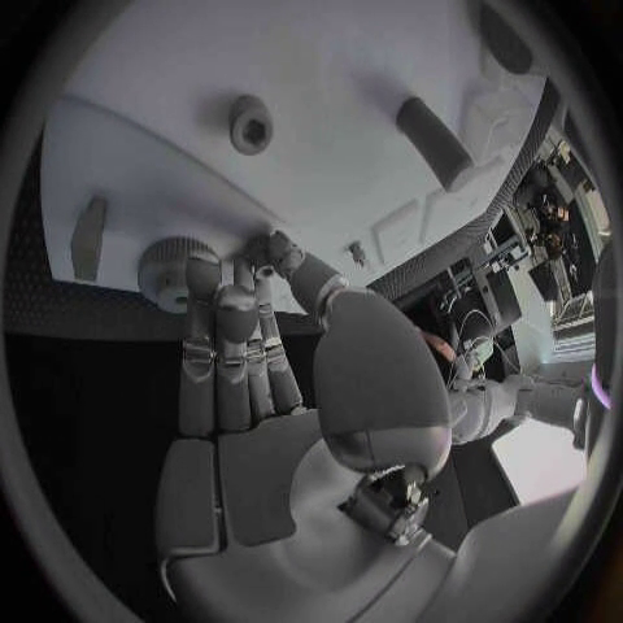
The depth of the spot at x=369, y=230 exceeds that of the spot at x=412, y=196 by 3.2 cm.
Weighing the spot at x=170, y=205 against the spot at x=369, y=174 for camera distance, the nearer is the spot at x=170, y=205.
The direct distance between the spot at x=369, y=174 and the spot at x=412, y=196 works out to 6.5 cm.
